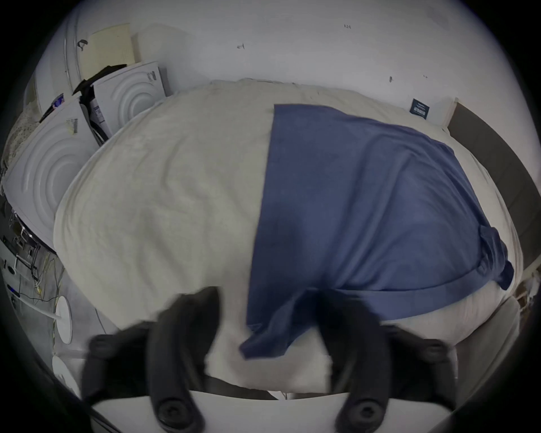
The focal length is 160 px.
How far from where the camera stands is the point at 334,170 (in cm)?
21.1

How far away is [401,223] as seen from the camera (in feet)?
0.529

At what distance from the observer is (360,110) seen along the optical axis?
0.402m

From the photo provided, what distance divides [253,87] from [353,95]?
0.518 meters

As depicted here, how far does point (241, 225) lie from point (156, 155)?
0.251 meters

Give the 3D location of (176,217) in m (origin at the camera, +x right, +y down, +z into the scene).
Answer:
(-0.111, 0.000, 0.169)

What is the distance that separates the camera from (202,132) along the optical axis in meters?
0.285

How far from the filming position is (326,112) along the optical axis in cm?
32.4

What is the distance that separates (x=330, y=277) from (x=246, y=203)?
0.382ft

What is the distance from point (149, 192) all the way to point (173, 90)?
1.321 meters

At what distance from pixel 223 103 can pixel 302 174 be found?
41.1 centimetres

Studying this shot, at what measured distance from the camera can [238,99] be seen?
0.424m

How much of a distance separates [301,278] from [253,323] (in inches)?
2.17

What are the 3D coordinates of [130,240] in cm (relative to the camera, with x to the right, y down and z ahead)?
(-17.5, 2.9, 14.9)

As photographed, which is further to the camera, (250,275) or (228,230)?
(228,230)

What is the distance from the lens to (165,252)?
145mm

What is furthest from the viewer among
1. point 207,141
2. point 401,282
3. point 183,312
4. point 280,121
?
point 280,121

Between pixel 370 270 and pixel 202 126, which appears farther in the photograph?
pixel 202 126

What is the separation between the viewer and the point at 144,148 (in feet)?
0.902

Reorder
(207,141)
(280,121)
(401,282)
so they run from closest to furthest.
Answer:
1. (401,282)
2. (207,141)
3. (280,121)

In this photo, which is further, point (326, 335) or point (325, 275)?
point (325, 275)

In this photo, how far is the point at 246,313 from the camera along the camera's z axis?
0.117 metres

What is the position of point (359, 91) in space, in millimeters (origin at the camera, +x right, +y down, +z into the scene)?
(572, -813, 720)
